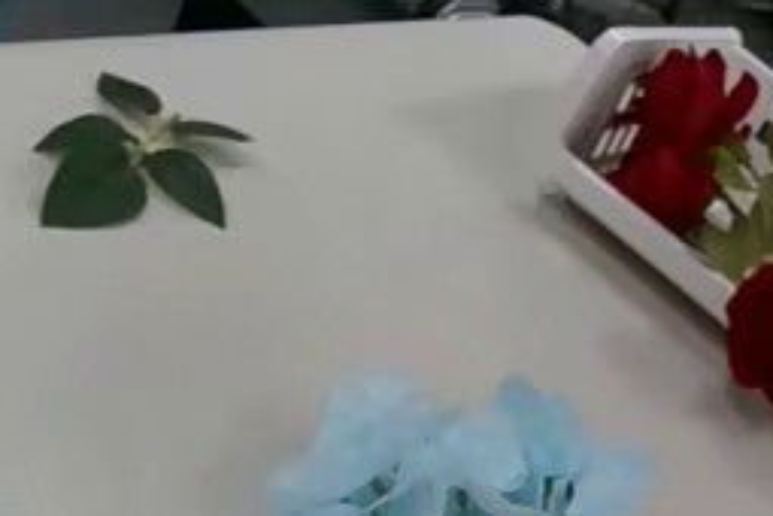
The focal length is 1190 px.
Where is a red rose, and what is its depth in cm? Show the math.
Pixel: (671, 189)
Edges: (628, 156), (706, 209)
Span in pixels = sqrt((706 - 628)^2 + (209 - 156)^2) = 94 px
True span ≈ 6.7 cm
Distance = focal length * true span / span in pixels = 1190 * 6.7 / 94 = 84.8 cm
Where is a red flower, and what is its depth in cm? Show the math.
Pixel: (686, 101)
Edges: (638, 98), (750, 106)
Span in pixels = sqrt((750 - 638)^2 + (106 - 98)^2) = 112 px
True span ≈ 8.0 cm
Distance = focal length * true span / span in pixels = 1190 * 8.0 / 112 = 85.0 cm
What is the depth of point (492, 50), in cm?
104.0
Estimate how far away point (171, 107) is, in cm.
68.1
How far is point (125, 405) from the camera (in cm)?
48.1
